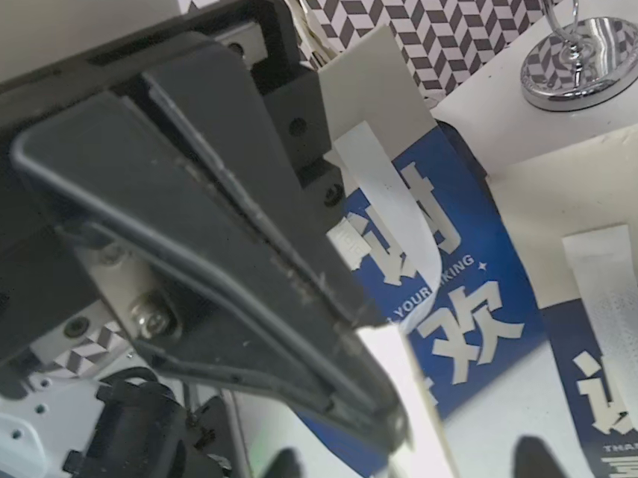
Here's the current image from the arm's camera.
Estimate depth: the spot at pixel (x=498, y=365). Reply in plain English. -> Roughly 391 millimetres from the viewpoint.
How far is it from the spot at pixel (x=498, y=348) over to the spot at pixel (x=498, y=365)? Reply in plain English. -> Straight line: 14 millimetres.
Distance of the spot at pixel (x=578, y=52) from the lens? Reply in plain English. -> Around 557 millimetres.
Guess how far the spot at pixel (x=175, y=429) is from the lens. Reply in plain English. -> Its depth is about 435 millimetres.
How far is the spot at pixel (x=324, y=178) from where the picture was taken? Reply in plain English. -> I'd say 161 millimetres.
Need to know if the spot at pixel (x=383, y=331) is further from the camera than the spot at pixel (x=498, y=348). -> no
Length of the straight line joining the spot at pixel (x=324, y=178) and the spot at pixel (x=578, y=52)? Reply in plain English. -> Close to 539 millimetres.
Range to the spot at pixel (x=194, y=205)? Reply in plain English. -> It's roughly 91 millimetres from the lens.
